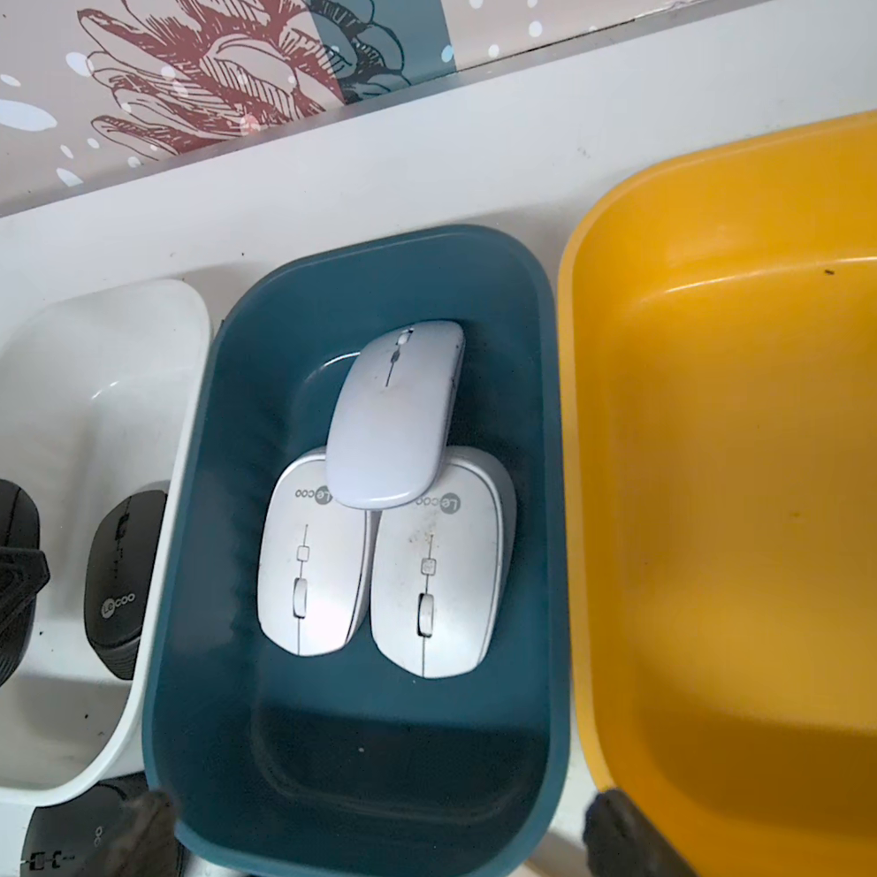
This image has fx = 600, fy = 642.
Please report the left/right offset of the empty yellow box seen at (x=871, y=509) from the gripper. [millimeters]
right by 187 mm
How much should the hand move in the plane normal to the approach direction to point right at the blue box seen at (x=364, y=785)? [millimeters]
left by 9 mm, down by 139 mm
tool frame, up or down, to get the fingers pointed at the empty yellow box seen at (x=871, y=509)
down
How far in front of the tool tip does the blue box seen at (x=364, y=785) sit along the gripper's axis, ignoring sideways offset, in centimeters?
11.5 cm
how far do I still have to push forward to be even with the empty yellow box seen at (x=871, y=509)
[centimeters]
13.9 cm
